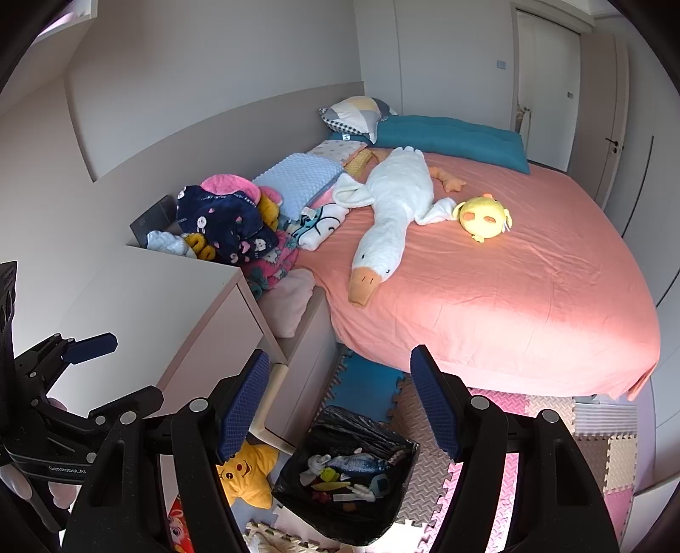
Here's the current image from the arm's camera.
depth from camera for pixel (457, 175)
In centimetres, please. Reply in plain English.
In camera coordinates, pixel (457, 175) has a depth of 122.2 centimetres.

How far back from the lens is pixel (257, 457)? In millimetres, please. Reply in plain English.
Relative to the camera, pixel (257, 457) sits at a depth of 771 millimetres.

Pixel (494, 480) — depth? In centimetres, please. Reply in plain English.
From the lens, pixel (494, 480) is about 4.6 centimetres away.

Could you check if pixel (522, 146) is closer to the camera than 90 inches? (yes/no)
yes

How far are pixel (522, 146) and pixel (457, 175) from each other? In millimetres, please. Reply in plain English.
The direct distance between pixel (522, 146) and pixel (457, 175) works out to 789 millimetres.

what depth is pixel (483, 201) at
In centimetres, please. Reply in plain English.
From the viewpoint of this photo, pixel (483, 201) is 81.2 centimetres away.

